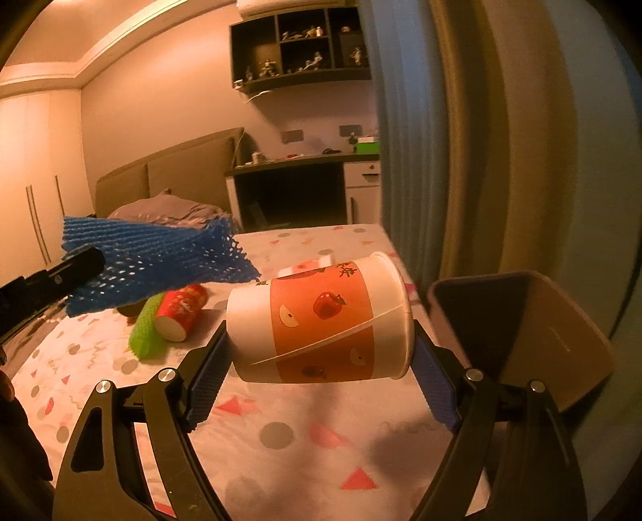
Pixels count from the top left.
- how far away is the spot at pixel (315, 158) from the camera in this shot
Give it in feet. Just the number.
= 4.3
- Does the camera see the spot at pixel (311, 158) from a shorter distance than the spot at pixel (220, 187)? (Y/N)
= Y
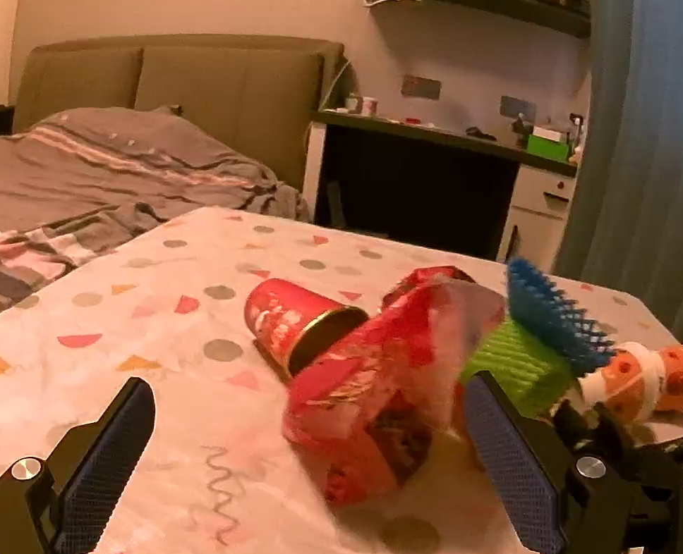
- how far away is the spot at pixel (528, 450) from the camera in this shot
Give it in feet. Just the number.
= 0.3
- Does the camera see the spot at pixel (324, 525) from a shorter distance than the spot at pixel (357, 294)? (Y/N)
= Y
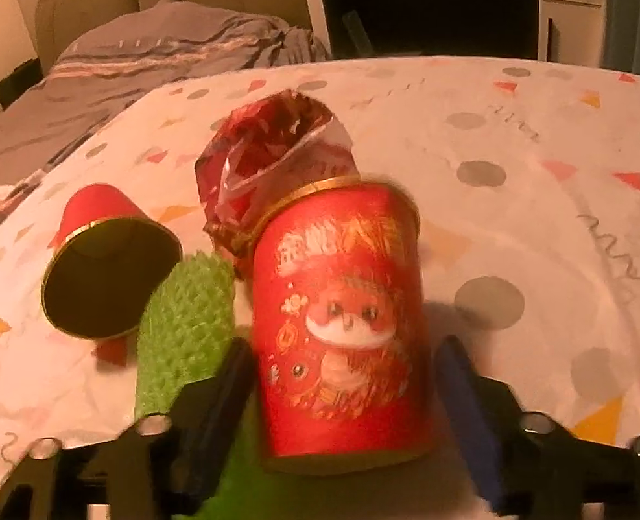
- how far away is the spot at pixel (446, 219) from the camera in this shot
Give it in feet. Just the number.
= 0.7
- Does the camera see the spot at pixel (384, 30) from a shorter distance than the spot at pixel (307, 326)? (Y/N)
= N
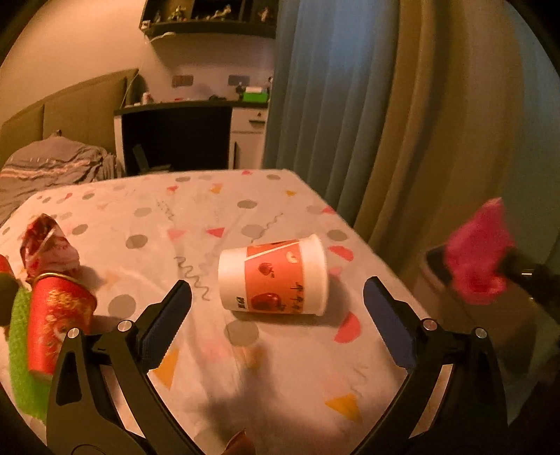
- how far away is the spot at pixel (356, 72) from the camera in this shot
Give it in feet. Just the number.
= 1.3
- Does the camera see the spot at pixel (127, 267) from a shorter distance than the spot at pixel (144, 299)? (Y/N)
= N
